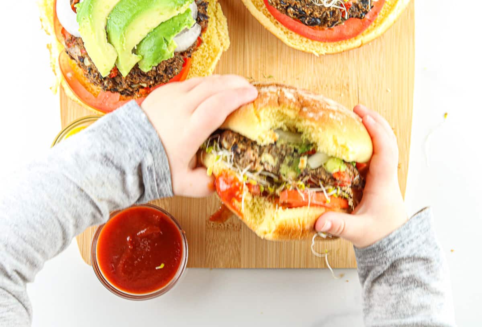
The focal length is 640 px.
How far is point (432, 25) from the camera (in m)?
0.51
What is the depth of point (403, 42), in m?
0.48
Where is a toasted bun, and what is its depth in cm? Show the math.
Location: (313, 128)
Edges: (255, 232), (316, 95)
Size in pixels = √((316 - 255)² + (232 - 95)²) = 150 px
Real size ≈ 9.1 cm
Depth = focal length · real size / size in pixels = 640 · 9.1 / 150 = 38.8 cm
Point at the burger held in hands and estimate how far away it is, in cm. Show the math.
Location: (288, 161)
Edges: (209, 173), (370, 142)
Size in pixels = √((370 - 209)² + (173 - 142)²) = 164 px
Real size ≈ 10.1 cm
Depth = focal length · real size / size in pixels = 640 · 10.1 / 164 = 39.4 cm
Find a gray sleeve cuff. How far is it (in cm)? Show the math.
Location: (143, 144)
Edges: (118, 108), (168, 196)
Size in pixels = √((168 - 118)² + (196 - 108)²) = 101 px
Real size ≈ 6.3 cm
Depth = focal length · real size / size in pixels = 640 · 6.3 / 101 = 39.9 cm
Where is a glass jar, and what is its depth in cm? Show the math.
Location: (150, 293)
Edges: (93, 269), (187, 249)
Size in pixels = √((187 - 93)² + (269 - 249)²) = 96 px
Real size ≈ 6.7 cm
Depth = focal length · real size / size in pixels = 640 · 6.7 / 96 = 44.7 cm
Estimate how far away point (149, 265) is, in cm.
45.4
